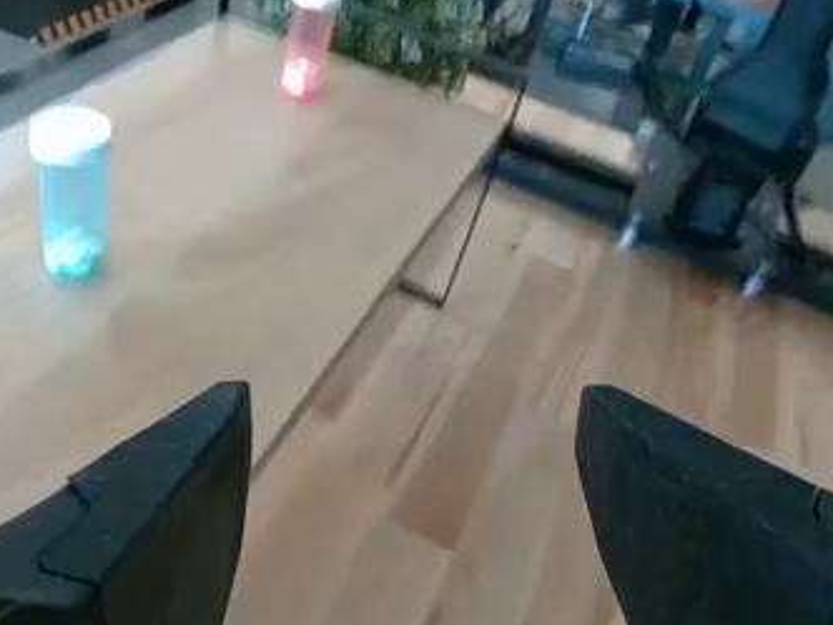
Q: Picture this frame reflected across its vertical center line. On which side of the salmon-red bottle seen at 304,36, left or right, does the pale green bottle seen at 71,194 land?
A: Right
Q: With fake shallow focus locked on the nearest part of the scene, which of the pale green bottle seen at 71,194 or the salmon-red bottle seen at 304,36 would look softer?
A: The salmon-red bottle
Q: If you index the photo as a matrix with rows counted from the top, does the pale green bottle seen at 71,194 sit in an earlier row than the salmon-red bottle seen at 304,36?
A: No
Q: To push the salmon-red bottle seen at 304,36 toward the pale green bottle seen at 71,194, which side of the salmon-red bottle seen at 304,36 does my hand go on, left or right, from the camera's view?
A: Right
